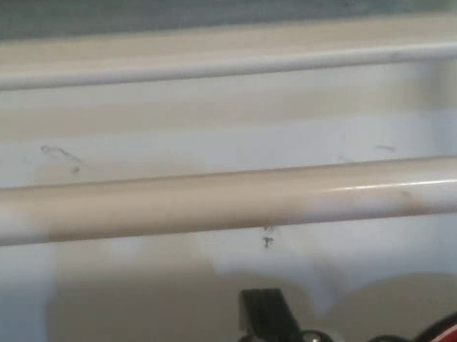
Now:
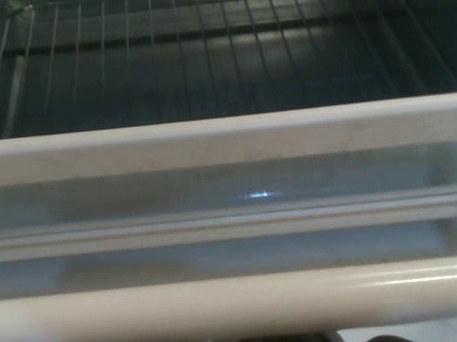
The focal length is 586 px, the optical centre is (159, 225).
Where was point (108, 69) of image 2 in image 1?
out of view
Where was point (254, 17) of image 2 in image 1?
out of view
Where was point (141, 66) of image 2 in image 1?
out of view
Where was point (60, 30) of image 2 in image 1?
out of view
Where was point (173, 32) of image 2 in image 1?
out of view
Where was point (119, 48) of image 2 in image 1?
out of view
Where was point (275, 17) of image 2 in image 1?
out of view
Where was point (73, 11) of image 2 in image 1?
out of view
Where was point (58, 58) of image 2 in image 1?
out of view
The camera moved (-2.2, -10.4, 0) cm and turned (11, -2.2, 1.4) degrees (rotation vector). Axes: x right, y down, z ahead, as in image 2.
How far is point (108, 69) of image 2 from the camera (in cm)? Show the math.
In image 1: out of view, so can't triangulate
Depth: about 54.0 cm
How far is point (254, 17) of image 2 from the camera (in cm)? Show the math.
In image 1: out of view, so can't triangulate
Depth: about 56.8 cm
